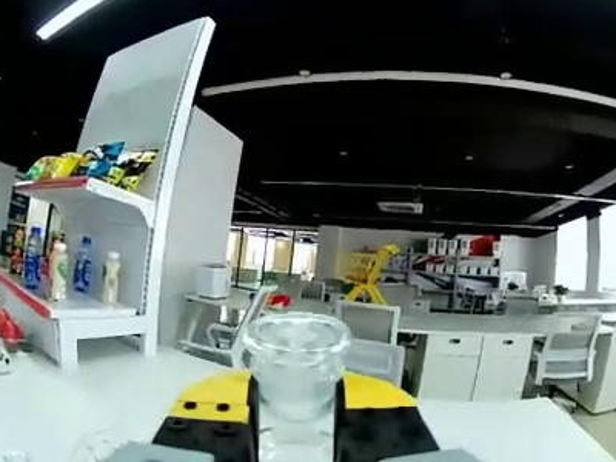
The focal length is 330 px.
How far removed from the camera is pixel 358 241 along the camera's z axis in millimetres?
5845

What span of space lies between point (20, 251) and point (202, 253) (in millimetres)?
2223

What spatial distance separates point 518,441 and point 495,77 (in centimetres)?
251.9

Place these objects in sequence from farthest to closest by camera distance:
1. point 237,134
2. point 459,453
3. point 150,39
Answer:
point 237,134
point 150,39
point 459,453

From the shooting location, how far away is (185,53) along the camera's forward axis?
1093mm

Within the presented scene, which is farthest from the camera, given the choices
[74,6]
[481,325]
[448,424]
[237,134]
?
[237,134]

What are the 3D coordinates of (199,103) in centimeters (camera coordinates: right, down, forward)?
(-124.4, -145.3, 339.2)

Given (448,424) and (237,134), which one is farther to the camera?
(237,134)

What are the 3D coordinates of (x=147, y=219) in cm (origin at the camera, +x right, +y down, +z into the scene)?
(-52.8, -3.4, 97.9)

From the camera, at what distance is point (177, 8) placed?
1947mm

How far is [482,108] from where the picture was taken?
2.68m

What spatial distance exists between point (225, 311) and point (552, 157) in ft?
13.55

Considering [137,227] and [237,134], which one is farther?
[237,134]

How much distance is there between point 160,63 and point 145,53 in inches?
7.23

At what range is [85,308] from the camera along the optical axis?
2.519 feet

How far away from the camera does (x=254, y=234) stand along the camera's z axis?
5.17 metres

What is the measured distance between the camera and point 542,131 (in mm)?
2734

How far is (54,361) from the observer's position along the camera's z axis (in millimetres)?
673

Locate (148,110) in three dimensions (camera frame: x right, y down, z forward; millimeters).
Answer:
(-625, -470, 1106)

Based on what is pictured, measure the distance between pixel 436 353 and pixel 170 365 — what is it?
1.76m

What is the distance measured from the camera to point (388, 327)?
2046 millimetres

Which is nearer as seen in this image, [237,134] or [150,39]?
[150,39]

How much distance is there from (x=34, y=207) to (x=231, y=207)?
5.70 metres
